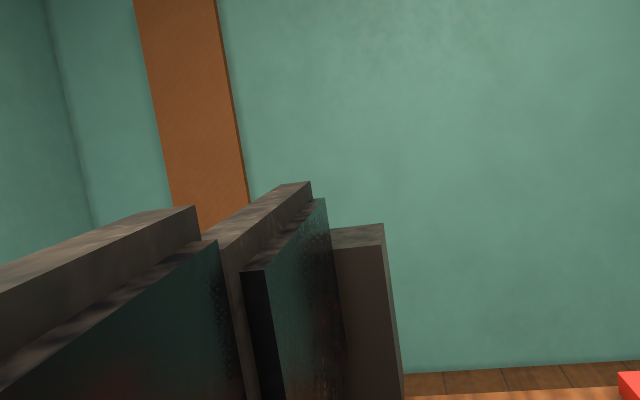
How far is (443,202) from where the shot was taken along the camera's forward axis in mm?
2351

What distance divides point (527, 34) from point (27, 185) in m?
2.348

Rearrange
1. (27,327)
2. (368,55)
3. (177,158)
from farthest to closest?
(177,158), (368,55), (27,327)

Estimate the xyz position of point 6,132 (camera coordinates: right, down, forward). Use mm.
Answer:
(-1372, -295, 2139)

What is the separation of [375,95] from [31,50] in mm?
1666

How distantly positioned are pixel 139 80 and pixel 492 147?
1.765m

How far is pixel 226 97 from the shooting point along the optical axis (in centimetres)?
237.1

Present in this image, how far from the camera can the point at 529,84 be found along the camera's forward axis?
2.203 m

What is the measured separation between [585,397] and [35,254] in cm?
98.9

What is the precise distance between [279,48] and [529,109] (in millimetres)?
1195

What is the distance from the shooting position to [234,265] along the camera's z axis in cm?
46.0

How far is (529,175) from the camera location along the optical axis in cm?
227.0

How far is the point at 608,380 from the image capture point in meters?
2.214

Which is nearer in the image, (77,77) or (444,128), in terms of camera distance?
(444,128)

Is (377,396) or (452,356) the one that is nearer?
(377,396)

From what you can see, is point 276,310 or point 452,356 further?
point 452,356

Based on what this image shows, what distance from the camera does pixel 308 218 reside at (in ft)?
2.289

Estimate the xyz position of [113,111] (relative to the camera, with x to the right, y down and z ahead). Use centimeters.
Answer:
(-106.7, -45.7, 252.4)

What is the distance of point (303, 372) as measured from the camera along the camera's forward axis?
1.842 feet

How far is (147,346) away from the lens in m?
0.306

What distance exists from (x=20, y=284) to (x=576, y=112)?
7.817 ft

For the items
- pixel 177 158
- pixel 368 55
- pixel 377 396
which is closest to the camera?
pixel 377 396

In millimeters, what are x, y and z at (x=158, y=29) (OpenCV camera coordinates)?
(-781, -825, 2363)
